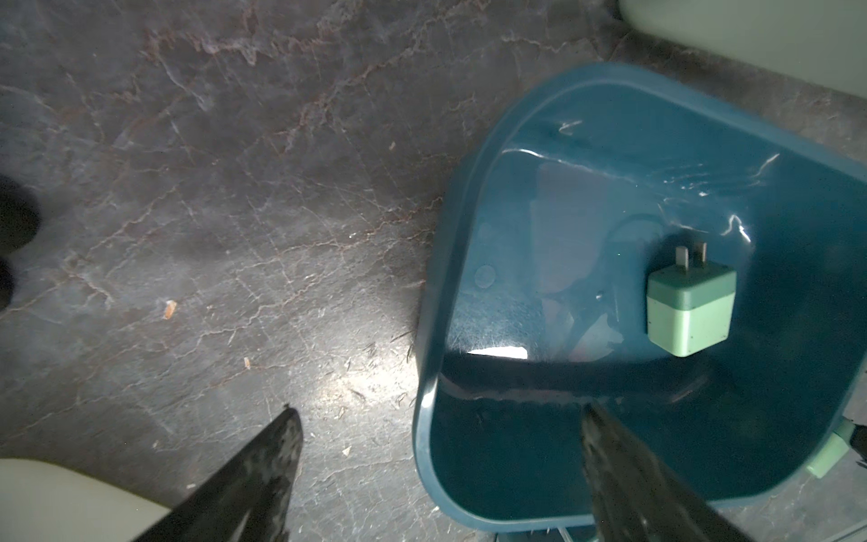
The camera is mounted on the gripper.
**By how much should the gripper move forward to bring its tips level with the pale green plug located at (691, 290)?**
86 millimeters

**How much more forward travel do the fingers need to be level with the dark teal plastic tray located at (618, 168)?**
108 millimeters

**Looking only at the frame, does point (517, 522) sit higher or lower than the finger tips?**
lower

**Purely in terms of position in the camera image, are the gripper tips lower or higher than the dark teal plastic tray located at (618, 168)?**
lower

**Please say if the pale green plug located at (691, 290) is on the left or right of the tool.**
right

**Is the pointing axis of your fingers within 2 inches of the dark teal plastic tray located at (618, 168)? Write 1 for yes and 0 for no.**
0

